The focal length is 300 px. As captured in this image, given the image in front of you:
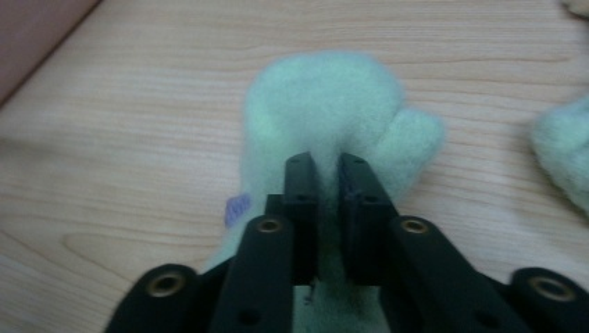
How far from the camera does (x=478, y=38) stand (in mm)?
155

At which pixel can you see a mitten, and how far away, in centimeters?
[327,118], 9.2 centimeters

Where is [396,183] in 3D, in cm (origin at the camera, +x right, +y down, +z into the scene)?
(3.1, 0.5, 9.2)

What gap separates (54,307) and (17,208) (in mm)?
61

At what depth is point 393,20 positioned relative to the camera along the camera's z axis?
174 millimetres

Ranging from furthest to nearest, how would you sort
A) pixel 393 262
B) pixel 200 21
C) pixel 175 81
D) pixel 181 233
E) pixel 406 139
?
pixel 200 21, pixel 175 81, pixel 181 233, pixel 406 139, pixel 393 262

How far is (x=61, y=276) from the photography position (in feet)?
0.410

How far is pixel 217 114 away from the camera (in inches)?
6.20

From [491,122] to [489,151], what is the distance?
1.5 cm

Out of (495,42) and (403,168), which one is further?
(495,42)

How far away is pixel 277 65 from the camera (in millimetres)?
114

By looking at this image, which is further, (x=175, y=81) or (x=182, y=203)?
(x=175, y=81)

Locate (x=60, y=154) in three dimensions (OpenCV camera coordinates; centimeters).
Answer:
(-12.6, -0.6, 16.1)

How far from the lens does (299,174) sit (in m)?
0.085

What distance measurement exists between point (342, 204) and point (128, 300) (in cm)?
5.5

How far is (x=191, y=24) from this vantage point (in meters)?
0.206

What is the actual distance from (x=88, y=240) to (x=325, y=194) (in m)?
0.111

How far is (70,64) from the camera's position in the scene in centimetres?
20.4
